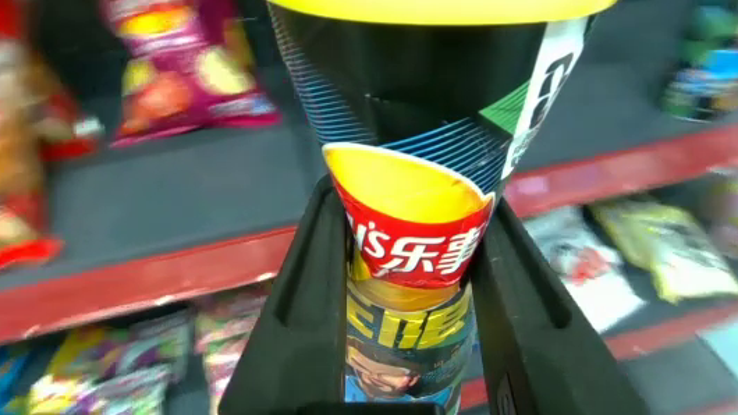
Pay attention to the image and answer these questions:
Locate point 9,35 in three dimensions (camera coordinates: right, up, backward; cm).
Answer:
(-32.6, 15.6, -41.0)

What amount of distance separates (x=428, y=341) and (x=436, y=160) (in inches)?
2.39

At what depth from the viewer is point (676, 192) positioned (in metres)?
0.919

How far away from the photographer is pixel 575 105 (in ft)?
1.542

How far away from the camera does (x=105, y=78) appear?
0.539 meters

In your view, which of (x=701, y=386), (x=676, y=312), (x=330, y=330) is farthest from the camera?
(x=701, y=386)

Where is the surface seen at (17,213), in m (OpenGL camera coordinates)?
(-0.279, -0.005, -0.359)

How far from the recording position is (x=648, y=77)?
500 mm

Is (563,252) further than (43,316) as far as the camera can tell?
Yes

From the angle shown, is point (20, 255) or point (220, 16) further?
point (220, 16)

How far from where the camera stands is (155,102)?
1.484 feet

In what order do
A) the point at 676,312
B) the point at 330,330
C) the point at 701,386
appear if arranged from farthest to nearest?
the point at 701,386, the point at 676,312, the point at 330,330

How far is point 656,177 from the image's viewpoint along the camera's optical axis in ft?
1.395

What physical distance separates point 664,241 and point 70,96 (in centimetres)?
94.7

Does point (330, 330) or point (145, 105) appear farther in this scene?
point (145, 105)

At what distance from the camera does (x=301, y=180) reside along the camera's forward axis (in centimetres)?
41.1

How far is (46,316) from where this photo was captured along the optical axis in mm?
354

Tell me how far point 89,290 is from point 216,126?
0.208m

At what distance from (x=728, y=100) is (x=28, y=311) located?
0.640 m

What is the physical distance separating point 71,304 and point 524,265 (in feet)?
1.246

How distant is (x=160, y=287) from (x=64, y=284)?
70 mm

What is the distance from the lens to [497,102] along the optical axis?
0.062m

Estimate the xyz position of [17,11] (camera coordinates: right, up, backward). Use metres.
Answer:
(-0.327, 0.182, -0.421)
